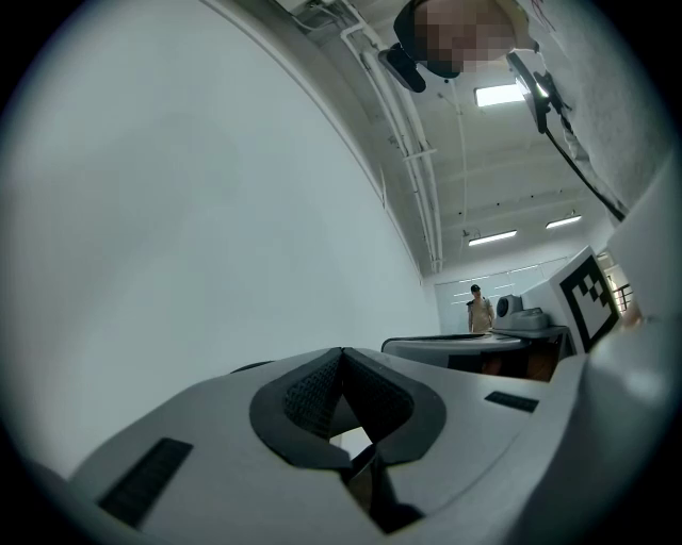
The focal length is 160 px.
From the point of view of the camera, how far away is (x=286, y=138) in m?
0.406

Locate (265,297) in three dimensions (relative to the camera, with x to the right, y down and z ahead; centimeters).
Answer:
(-14.0, 5.1, 28.9)

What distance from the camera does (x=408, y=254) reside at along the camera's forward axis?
218.5cm

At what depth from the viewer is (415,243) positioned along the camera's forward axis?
10.543 feet

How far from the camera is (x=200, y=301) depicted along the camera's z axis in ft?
0.625

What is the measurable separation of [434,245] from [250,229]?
10.412 feet

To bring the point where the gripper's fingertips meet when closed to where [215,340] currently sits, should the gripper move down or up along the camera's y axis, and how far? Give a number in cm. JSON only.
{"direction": "down", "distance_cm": 5.1}

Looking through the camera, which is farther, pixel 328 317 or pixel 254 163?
pixel 328 317

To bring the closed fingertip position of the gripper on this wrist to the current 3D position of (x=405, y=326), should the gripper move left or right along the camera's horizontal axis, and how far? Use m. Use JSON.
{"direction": "right", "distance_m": 0.559}

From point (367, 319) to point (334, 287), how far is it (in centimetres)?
26.1

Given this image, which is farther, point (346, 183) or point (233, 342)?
point (346, 183)

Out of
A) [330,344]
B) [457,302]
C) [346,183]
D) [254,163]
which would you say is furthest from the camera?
[457,302]

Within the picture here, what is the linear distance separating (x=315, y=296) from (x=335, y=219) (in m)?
0.306

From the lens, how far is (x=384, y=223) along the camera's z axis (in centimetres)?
125.0

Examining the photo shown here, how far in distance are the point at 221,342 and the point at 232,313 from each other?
0.049 metres

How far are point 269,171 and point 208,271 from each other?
0.917 ft

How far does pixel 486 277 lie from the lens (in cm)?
311.2

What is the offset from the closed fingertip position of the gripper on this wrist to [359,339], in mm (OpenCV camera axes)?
(68, 201, 460)

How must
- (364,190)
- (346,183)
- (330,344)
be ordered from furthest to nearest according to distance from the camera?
(364,190) → (346,183) → (330,344)

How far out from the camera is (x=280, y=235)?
0.347 meters

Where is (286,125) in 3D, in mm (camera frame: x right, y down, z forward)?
(-177, -489, 412)

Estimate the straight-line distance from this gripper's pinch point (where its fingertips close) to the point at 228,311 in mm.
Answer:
218

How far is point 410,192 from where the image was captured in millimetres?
2577

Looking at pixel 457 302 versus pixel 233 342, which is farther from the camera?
pixel 457 302

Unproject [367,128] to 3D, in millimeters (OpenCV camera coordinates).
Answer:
(359, -1847, 1653)

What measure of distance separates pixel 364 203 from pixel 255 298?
0.853 metres

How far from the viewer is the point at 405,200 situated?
8.772 feet
